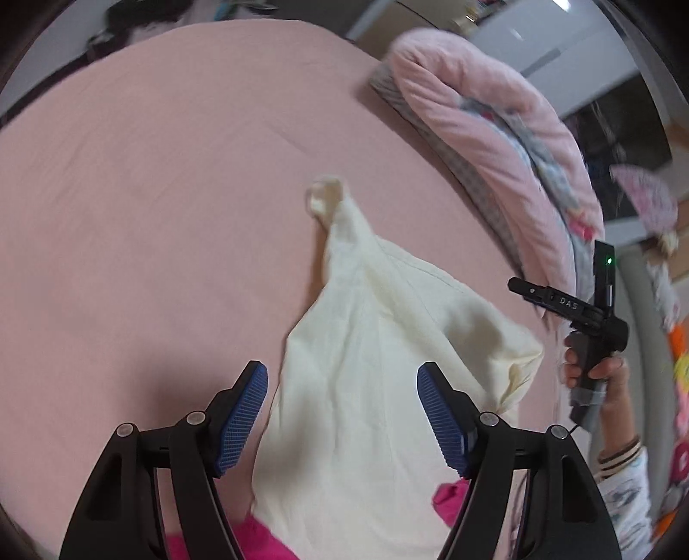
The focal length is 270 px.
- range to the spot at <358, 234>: 321 mm
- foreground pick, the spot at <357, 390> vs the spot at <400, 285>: the spot at <357, 390>
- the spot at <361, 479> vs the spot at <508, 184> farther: the spot at <508, 184>
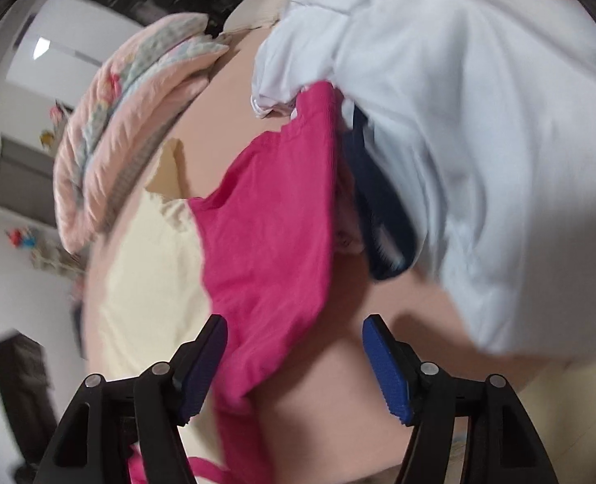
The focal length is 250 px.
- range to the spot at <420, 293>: 121 mm
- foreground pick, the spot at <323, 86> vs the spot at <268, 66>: the spot at <323, 86>
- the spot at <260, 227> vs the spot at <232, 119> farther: the spot at <232, 119>
